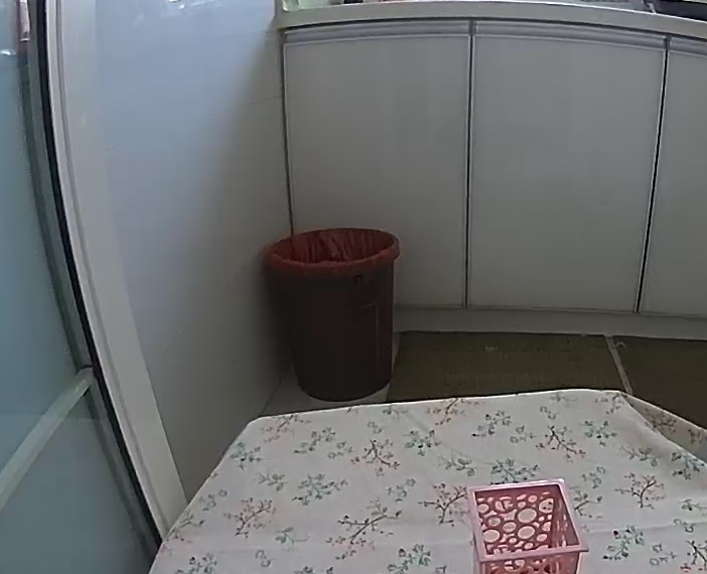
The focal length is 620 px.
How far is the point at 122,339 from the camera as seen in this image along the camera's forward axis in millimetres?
559

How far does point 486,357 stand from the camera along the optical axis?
53.57 inches

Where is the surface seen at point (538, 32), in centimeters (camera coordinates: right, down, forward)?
(34.2, -53.7, 116.8)

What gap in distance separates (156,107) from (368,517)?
61.1 cm

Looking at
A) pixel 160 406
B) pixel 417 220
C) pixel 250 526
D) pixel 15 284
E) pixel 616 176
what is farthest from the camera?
pixel 417 220

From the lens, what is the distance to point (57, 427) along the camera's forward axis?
1.528ft

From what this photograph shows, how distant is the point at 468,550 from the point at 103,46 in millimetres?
690

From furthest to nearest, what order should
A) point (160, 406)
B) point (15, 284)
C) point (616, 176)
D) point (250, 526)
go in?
1. point (616, 176)
2. point (160, 406)
3. point (250, 526)
4. point (15, 284)

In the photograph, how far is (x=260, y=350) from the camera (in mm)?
1254

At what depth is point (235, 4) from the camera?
40.56 inches

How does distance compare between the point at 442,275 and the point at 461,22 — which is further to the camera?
the point at 442,275

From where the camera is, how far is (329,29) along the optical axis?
1251 millimetres

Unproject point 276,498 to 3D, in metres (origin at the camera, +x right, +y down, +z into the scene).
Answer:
(-0.085, 0.212, 0.612)

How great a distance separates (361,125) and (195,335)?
0.602 m

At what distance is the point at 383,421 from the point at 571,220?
80.4 cm

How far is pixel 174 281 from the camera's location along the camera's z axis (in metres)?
0.901

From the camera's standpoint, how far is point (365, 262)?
1.140 meters

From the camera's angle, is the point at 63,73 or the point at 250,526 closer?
the point at 63,73

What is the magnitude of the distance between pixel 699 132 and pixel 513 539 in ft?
3.534

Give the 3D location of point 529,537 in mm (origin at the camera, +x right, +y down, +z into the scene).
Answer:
(138, 200, 455)

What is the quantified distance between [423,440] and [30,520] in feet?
1.384

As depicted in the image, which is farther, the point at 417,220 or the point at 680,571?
the point at 417,220

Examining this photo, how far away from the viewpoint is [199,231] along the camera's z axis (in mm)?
983
